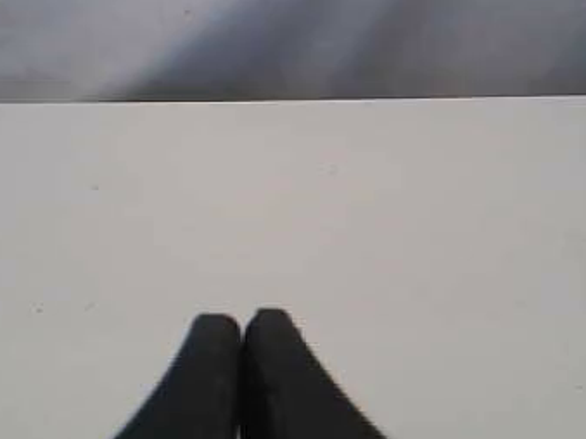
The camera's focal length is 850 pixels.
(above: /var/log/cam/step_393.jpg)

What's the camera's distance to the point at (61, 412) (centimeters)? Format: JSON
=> {"answer_cm": 39.0}
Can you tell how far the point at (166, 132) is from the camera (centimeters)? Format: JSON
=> {"answer_cm": 64.4}
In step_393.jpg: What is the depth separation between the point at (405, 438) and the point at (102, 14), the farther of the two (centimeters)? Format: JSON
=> {"answer_cm": 43.0}
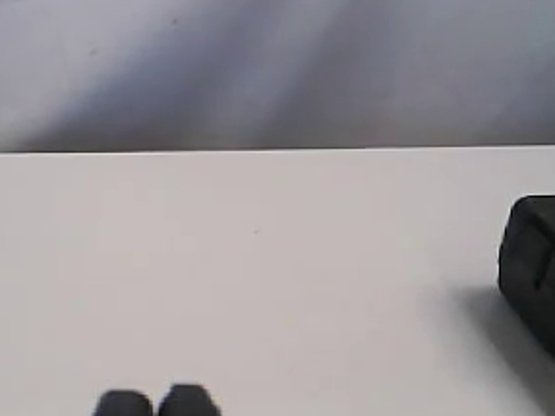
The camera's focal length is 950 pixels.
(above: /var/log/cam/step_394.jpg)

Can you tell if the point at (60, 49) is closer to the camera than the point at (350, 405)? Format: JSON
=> {"answer": false}
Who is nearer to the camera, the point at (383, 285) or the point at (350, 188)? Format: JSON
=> {"answer": "point at (383, 285)"}
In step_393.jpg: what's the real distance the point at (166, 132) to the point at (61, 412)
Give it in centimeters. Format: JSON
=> {"answer_cm": 29.8}
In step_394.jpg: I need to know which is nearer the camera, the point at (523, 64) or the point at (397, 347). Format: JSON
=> {"answer": "point at (397, 347)"}
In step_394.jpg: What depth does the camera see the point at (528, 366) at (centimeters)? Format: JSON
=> {"answer_cm": 48.2}
